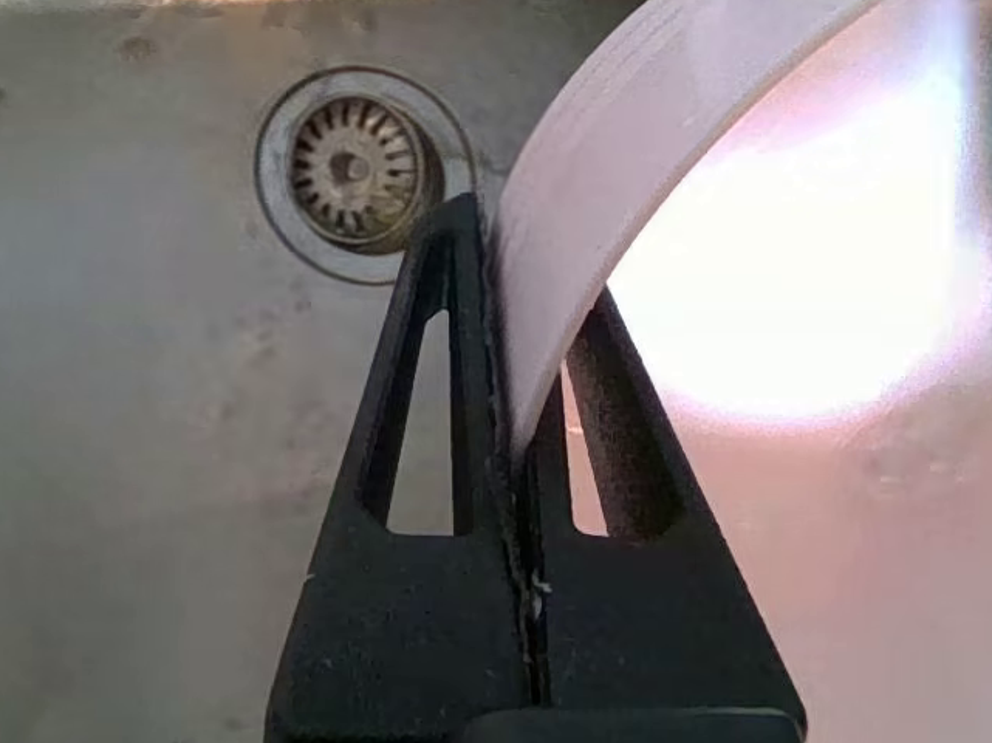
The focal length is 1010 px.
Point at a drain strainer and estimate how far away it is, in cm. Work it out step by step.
Position in the image: (361, 154)
Edge pixels: (289, 244), (422, 90)
Size in the image = sqrt((422 - 289)^2 + (244 - 90)^2) = 203 px
Real size: about 11.2 cm
Depth = focal length * real size / size in the image = 1010 * 11.2 / 203 = 55.7 cm
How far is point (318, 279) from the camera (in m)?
0.508
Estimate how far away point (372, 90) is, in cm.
53.7
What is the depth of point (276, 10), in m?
0.532
